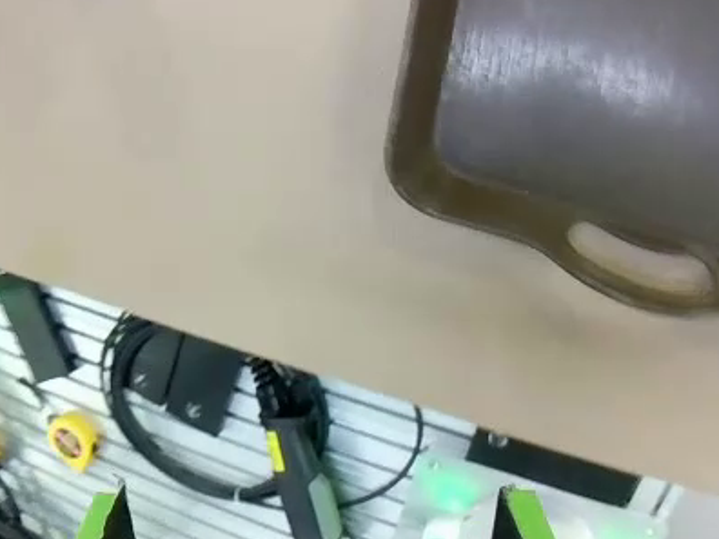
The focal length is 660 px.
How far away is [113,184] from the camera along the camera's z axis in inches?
16.47

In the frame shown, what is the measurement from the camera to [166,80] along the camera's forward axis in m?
0.387

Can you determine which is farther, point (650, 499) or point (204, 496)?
point (204, 496)

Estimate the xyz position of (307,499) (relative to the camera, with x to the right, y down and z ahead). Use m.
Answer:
(-0.045, 0.209, 0.573)

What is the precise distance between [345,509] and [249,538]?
4.98 inches

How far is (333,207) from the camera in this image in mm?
383

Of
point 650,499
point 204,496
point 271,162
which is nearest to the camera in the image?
point 271,162

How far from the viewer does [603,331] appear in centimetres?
36.0

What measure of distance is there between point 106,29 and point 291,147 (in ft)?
0.493

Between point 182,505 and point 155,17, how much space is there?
52.3 centimetres

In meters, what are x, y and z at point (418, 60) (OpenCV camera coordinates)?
(0.031, -0.107, 0.325)

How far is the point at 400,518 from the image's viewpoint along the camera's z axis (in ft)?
1.942

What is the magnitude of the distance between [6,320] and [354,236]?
19.63 inches

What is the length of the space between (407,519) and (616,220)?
0.377 m

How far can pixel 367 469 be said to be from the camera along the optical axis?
60.4 cm

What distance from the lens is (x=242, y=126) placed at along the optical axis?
38.3 centimetres

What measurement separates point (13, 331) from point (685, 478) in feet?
2.152

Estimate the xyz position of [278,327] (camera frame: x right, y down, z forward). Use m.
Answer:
(-0.051, 0.037, 0.416)

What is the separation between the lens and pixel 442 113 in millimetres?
348

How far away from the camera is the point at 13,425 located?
720 mm

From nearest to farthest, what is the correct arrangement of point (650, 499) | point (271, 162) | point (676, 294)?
point (676, 294), point (271, 162), point (650, 499)

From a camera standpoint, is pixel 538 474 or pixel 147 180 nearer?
pixel 147 180

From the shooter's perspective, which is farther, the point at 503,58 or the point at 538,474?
the point at 538,474
